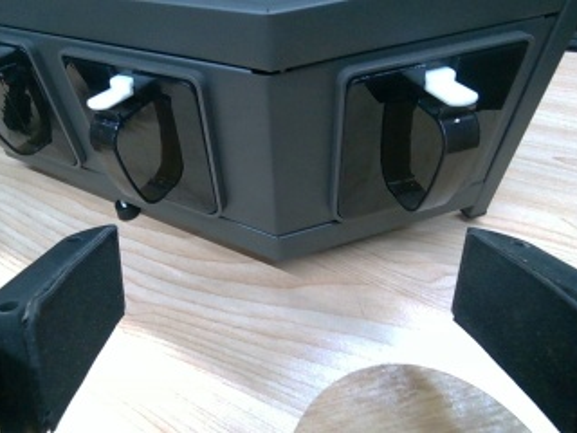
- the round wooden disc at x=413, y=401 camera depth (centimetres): 10.8
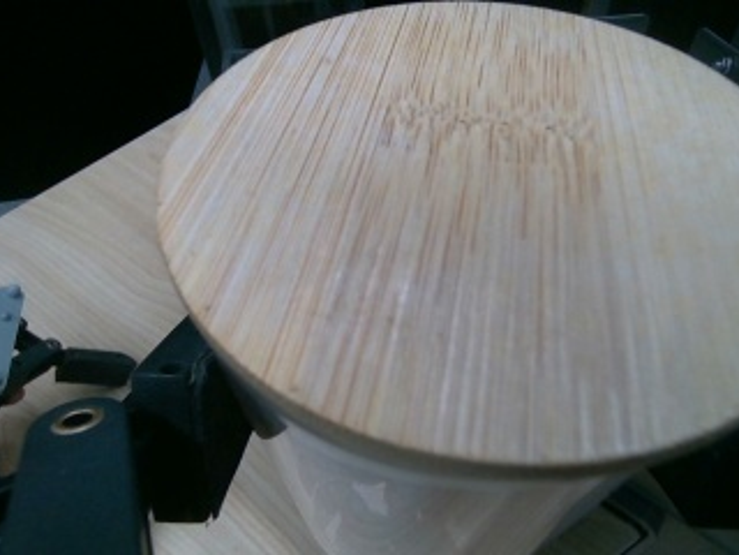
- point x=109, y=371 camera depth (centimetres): 30.6
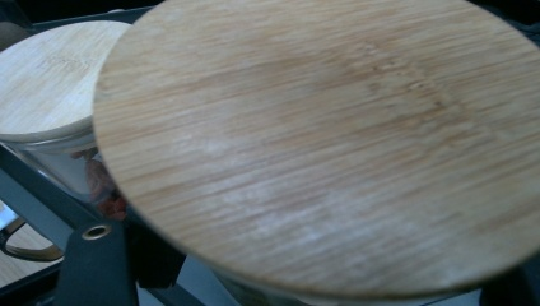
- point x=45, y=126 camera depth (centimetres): 8.6
